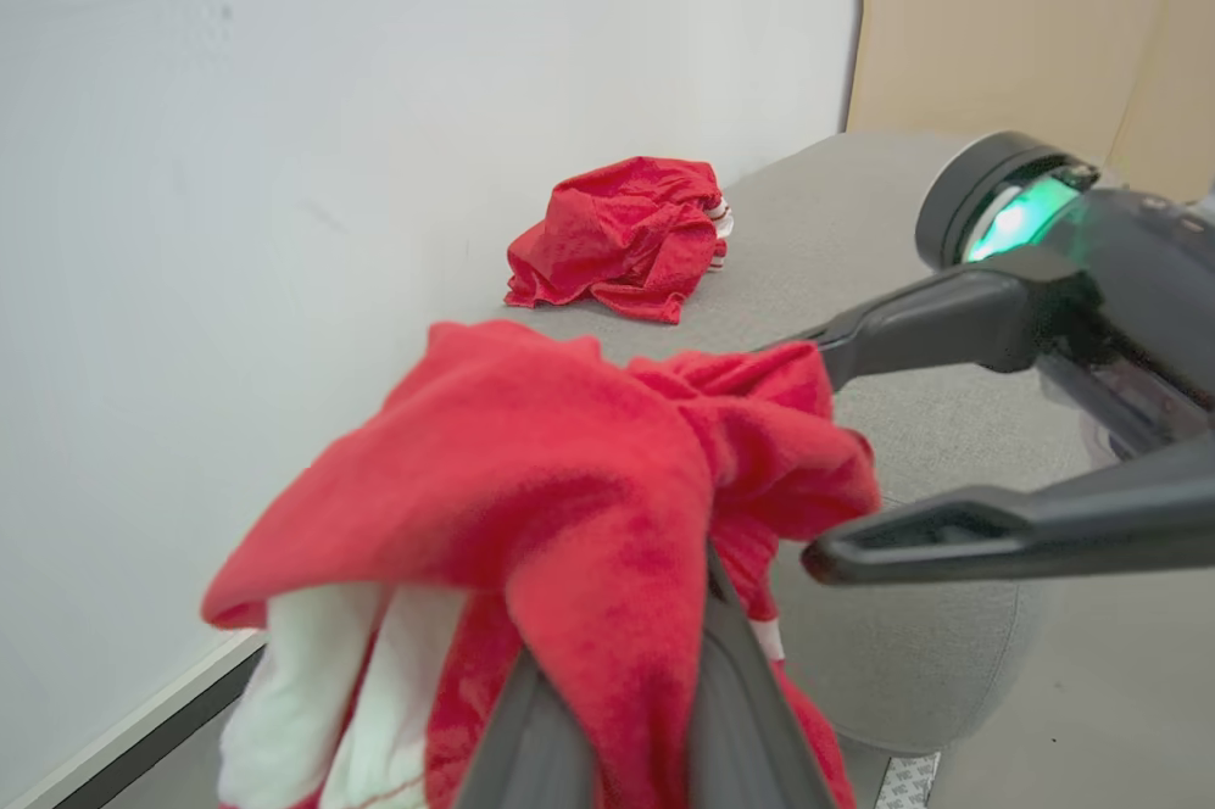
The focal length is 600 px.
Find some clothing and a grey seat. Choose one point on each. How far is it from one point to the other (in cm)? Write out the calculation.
Clothing: at (625, 245), depth ≈ 51.0 cm
Grey seat: at (901, 653), depth ≈ 41.0 cm
Difference across the image ≈ 37.2 cm
Depth difference = 51.0 - 41.0 = 10.0 cm
Distance = √(difference across the image² + depth difference²) = √(37.2² + 10.0²) = 38.5 cm
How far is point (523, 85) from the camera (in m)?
0.695
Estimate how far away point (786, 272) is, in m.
0.567
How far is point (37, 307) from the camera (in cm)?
41.3
